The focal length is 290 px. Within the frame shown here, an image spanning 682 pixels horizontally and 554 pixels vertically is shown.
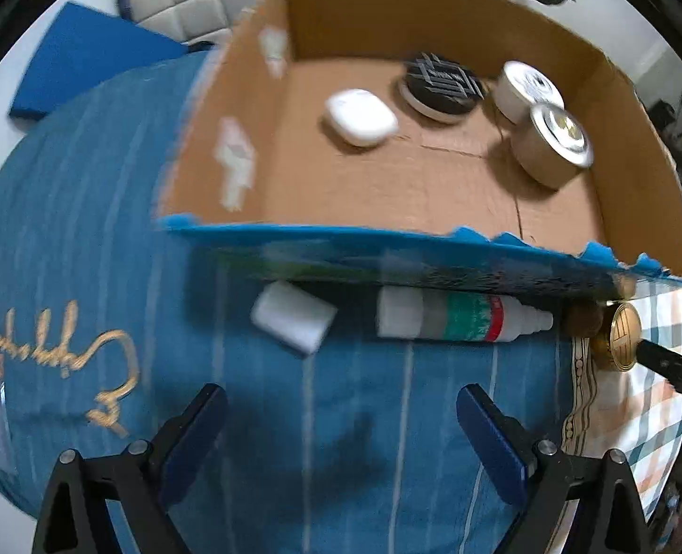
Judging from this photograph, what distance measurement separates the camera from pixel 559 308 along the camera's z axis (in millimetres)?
179

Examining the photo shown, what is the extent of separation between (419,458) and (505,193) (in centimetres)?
20.7

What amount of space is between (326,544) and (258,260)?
8.20 inches

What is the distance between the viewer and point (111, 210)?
0.20 meters

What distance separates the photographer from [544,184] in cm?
18.3

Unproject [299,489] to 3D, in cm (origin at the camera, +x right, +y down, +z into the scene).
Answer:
(-2.9, 14.5, 15.8)

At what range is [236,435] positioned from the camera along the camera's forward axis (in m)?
0.17

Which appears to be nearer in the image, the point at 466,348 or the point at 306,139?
the point at 466,348

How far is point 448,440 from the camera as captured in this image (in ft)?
0.54

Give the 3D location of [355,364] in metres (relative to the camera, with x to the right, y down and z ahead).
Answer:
(0.009, 0.055, 0.176)

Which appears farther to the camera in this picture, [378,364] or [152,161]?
[152,161]

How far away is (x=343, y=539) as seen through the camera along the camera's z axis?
14.7 cm

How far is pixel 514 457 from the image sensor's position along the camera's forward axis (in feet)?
0.19

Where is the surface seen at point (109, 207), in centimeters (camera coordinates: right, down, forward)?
(-21.5, -7.1, 20.0)

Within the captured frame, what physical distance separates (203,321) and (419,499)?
199 millimetres

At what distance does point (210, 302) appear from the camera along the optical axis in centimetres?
18.5

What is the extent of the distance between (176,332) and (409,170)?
20.5 centimetres

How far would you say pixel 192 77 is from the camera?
231mm

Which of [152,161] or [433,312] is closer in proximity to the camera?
[433,312]

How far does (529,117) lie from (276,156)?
0.652 feet

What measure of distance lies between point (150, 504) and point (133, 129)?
1.067 ft
